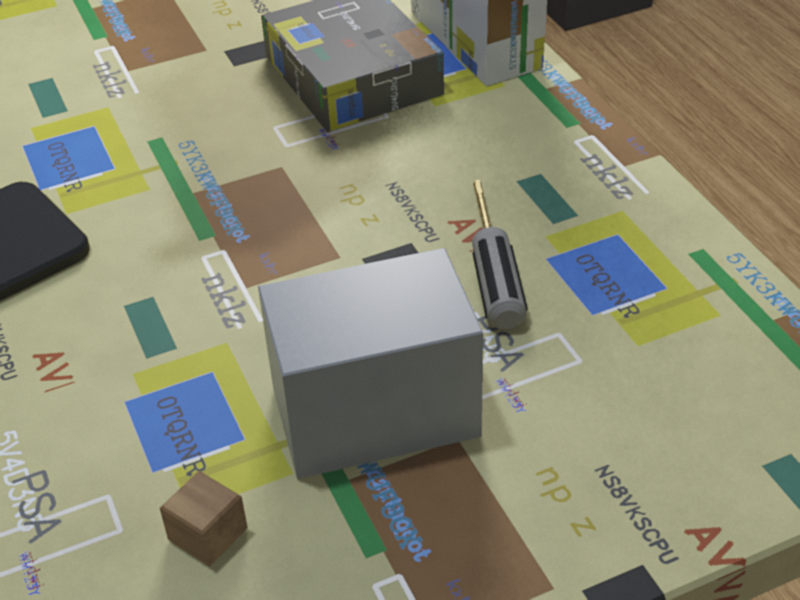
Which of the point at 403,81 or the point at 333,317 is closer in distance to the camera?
the point at 333,317

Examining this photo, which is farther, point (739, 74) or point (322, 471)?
point (739, 74)

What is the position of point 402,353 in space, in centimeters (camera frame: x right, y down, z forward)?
(0.1, 1.9, 45.6)

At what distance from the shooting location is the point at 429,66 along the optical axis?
0.66 m

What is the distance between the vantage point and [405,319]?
0.47 metres

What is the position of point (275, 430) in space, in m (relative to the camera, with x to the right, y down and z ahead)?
(-0.050, 0.053, 0.507)

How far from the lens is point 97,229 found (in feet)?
1.98

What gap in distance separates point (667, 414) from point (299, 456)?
149 mm

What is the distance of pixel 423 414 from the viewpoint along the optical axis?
482 millimetres

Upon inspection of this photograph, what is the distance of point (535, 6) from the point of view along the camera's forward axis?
2.169 feet

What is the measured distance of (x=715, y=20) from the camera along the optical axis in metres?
2.22

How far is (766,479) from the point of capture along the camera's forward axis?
0.48 metres

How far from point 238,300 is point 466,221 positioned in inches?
4.58

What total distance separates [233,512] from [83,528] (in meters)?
0.06

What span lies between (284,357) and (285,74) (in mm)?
274

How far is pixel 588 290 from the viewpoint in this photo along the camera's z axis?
561mm

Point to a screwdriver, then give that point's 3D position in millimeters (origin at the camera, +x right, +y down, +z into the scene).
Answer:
(497,271), at (42, -12, 546)

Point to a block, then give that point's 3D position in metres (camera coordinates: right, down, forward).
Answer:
[373, 361], at (-0.010, 0.022, 0.455)

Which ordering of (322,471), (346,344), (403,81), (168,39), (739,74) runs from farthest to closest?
(739,74)
(168,39)
(403,81)
(322,471)
(346,344)
